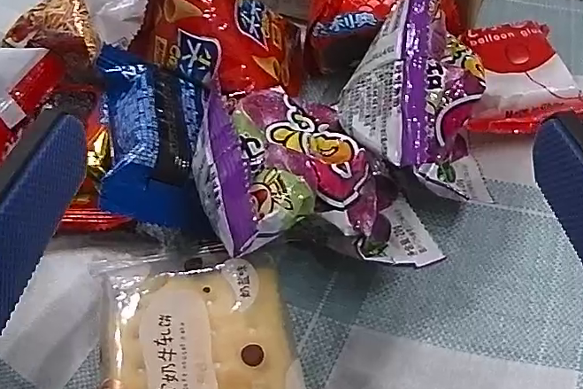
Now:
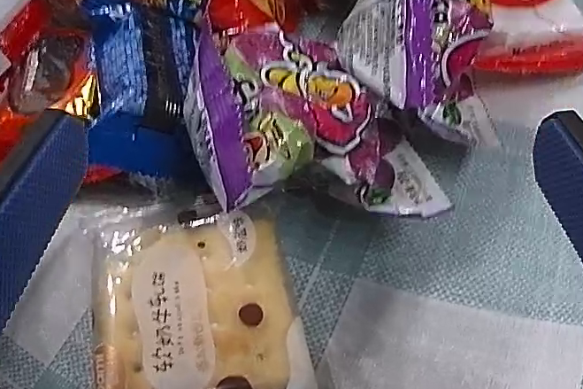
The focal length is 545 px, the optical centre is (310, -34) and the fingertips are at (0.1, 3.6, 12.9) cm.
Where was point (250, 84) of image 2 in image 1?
[256, 142]
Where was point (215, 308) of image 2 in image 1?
[218, 349]
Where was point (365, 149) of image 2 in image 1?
[363, 203]
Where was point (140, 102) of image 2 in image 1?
[151, 156]
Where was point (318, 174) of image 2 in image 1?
[318, 226]
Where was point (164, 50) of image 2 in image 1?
[175, 108]
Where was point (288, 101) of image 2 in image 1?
[292, 158]
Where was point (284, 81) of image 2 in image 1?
[288, 140]
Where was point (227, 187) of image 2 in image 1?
[234, 234]
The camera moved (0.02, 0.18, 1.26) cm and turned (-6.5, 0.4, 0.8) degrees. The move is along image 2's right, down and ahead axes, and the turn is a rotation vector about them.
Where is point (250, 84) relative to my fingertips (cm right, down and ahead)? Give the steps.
In image 1: (256, 142)
Lens distortion: small
With the camera's turn undone = (256, 142) rotated by (6.5, -0.4, -0.8) degrees = (256, 77)
Shift in y = 77 - 84 = -7 px, too small to triangulate
Depth by eye: about 15.4 cm
Right of the camera = (x - centre x) * depth / focal length = (250 - 310) * 15.4 / 545 = -1.7 cm
Down from the camera = (y - centre y) * depth / focal length = (84 - (-34)) * 15.4 / 545 = 3.3 cm
Offset = (right, down, depth) - fingertips = (-1.7, 3.3, 15.4) - (0.1, 3.6, 12.9) = (-1.8, -0.3, 2.5) cm
Would the fingertips close on that exact spot? no
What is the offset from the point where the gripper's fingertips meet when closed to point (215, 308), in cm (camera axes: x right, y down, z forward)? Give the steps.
In image 1: (218, 349)
Lens distortion: too large to triangulate
Depth by eye: about 12.9 cm
Right of the camera: about -2.7 cm
Down from the camera: about 9.6 cm
Offset = (right, down, depth) - fingertips = (-2.7, 9.6, 12.9) - (0.1, 3.6, 12.9) = (-2.8, 6.0, 0.0) cm
Would the fingertips close on that exact spot? no
